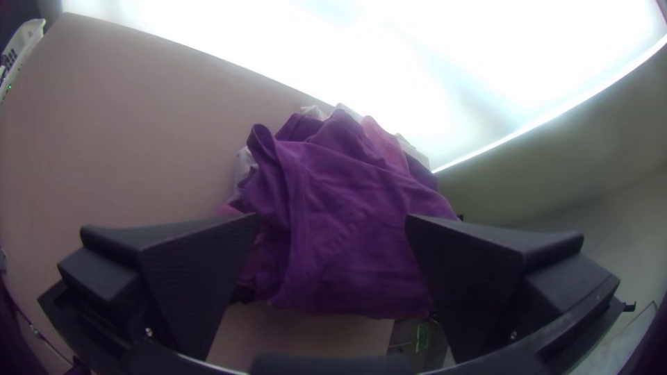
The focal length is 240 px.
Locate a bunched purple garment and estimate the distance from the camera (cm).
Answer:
(348,216), 24.4 cm

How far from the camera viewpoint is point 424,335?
52.15 inches

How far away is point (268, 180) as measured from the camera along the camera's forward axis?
0.751 ft

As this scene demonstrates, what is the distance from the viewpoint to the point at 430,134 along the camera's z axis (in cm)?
75.0

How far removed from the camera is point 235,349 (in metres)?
0.27

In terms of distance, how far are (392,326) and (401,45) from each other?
2.082 feet

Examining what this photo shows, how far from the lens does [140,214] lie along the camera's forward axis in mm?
283

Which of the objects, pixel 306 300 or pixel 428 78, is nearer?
pixel 306 300

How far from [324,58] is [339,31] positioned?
0.301ft

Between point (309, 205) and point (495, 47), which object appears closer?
point (309, 205)

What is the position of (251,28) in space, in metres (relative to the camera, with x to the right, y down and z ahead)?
(-0.212, -0.337, 0.521)

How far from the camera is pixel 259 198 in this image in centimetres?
22.5

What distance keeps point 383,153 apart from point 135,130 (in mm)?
429

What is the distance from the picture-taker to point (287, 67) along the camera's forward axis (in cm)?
53.3

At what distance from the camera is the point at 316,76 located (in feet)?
1.96

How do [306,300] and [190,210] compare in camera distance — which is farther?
[190,210]

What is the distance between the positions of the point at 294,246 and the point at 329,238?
37 millimetres

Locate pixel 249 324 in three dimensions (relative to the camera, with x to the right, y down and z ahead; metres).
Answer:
(-0.138, 0.268, 0.300)
